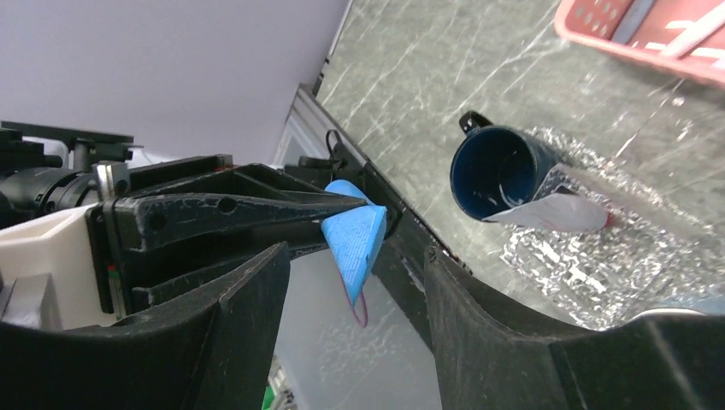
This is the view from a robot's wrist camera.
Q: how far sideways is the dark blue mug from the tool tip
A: 5.9 in to the right
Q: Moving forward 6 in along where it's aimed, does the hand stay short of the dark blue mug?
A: yes
